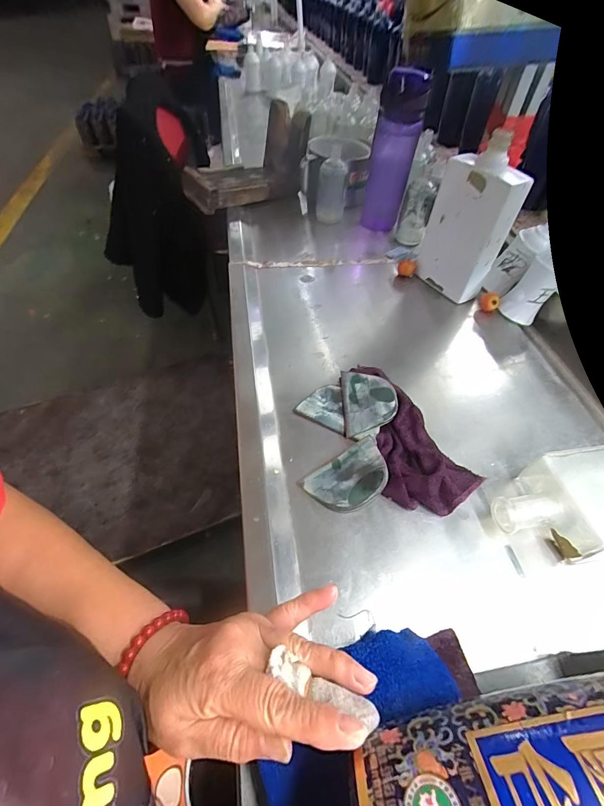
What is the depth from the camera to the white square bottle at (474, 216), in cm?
53.1
